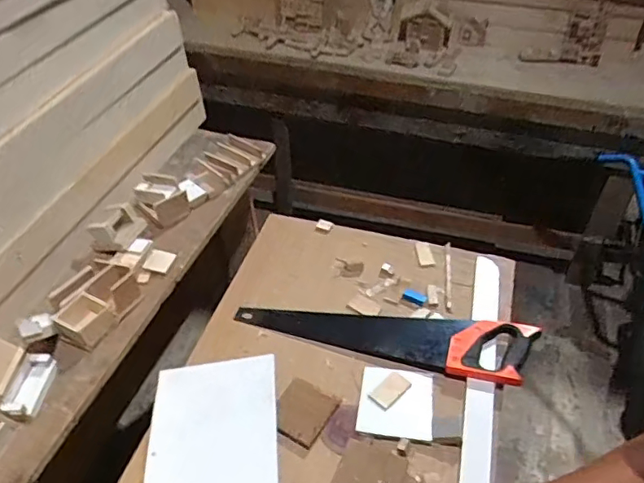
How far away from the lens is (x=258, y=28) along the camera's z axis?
6.798 ft

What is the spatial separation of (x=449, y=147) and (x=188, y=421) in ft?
4.198

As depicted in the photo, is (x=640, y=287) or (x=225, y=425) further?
(x=640, y=287)

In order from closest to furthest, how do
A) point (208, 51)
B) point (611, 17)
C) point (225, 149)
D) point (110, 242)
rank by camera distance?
point (110, 242) → point (225, 149) → point (611, 17) → point (208, 51)

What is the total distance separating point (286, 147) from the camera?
7.002 ft

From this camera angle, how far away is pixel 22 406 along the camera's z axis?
829 mm

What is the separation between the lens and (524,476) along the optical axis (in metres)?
1.457

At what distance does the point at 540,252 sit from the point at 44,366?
180.2cm

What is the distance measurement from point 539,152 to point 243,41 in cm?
121.5

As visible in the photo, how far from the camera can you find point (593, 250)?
6.156 ft

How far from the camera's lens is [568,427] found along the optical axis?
1.586 m

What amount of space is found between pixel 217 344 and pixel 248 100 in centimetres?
124.5

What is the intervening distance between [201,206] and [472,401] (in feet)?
2.248

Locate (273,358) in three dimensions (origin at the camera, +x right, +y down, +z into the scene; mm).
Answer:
(-80, 195, 896)

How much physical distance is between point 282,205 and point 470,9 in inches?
41.06

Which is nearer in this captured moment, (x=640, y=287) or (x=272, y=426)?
(x=272, y=426)

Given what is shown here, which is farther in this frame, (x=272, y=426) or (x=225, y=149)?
(x=225, y=149)

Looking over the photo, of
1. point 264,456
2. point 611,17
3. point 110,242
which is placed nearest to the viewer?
point 264,456

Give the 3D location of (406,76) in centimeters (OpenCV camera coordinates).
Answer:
(27.5, -53.5, 176.8)

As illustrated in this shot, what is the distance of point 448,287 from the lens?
987 millimetres

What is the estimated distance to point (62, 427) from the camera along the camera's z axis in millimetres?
830

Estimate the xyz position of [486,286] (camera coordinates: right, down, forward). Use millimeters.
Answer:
(305, 83, 988)

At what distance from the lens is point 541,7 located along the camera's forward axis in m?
1.679
